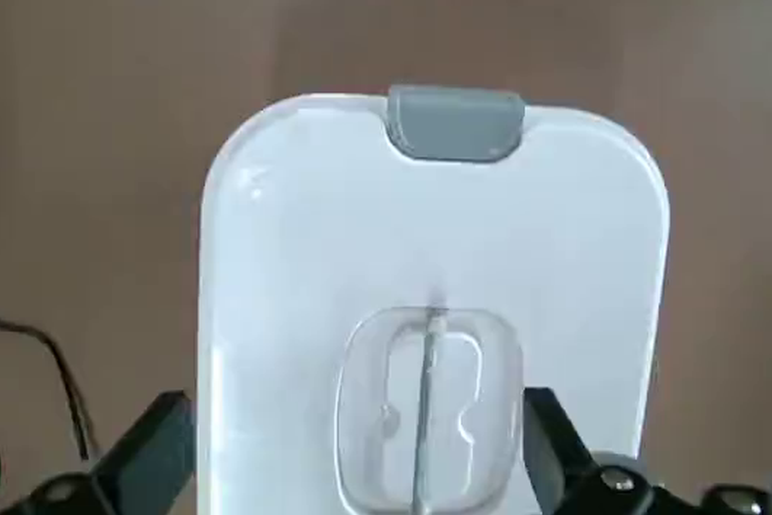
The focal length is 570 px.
Input: can u tell if the recessed handle at (433,409) is left or right of gripper
A. right
B. left
Output: A. right
Input: Estimate depth: the recessed handle at (433,409).
A. 104.6cm
B. 29.4cm
C. 55.5cm
D. 15.6cm
Output: B. 29.4cm
